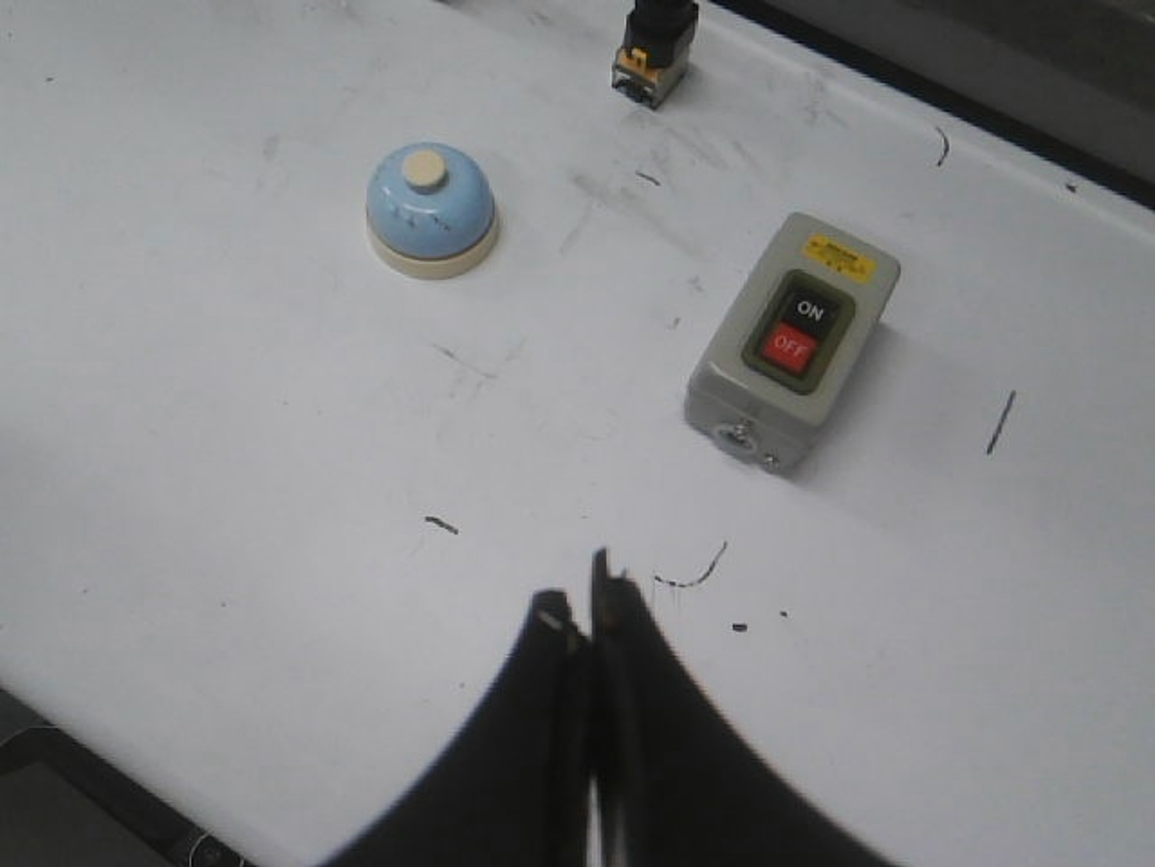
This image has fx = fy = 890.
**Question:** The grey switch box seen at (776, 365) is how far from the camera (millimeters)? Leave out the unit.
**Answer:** 356

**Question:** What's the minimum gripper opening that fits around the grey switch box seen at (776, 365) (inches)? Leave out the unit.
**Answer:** 2.2

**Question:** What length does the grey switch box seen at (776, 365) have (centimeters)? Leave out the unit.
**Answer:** 10.7

